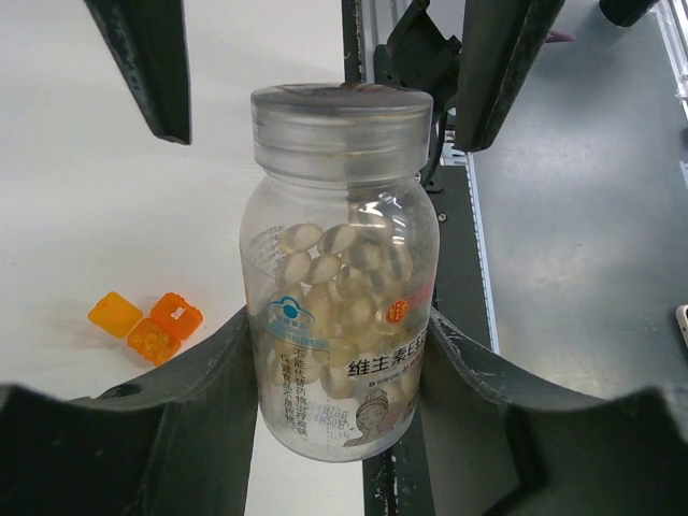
So how far away from us is the spot at (x=301, y=128) in this picture in millimetres?

around 80 millimetres

Of the spot at (x=621, y=180) and the spot at (x=68, y=275), which has the smaller depth?

the spot at (x=68, y=275)

Who's closer to the camera, the spot at (x=541, y=161) or the spot at (x=490, y=24)?

the spot at (x=490, y=24)

Looking at this photo, what's the depth of the spot at (x=217, y=459) in millimetres?

around 94 millimetres

